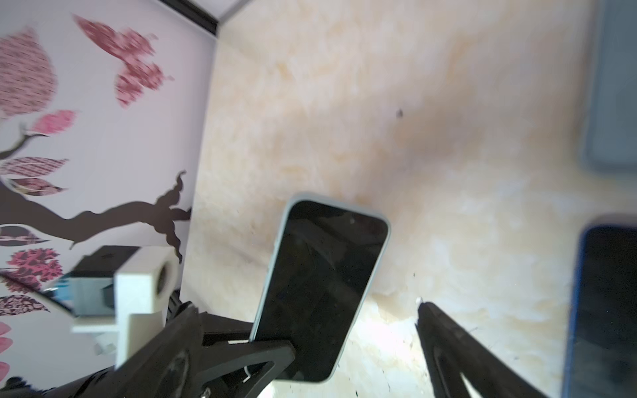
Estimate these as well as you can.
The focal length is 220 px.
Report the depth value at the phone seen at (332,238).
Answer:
14.6cm.
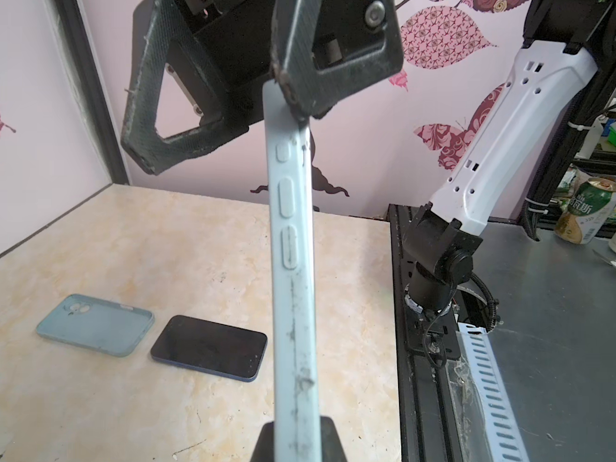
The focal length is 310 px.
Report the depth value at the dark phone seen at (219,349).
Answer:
42.2cm.
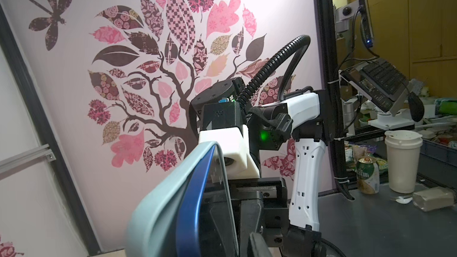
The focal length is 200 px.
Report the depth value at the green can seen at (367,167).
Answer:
68.2cm.
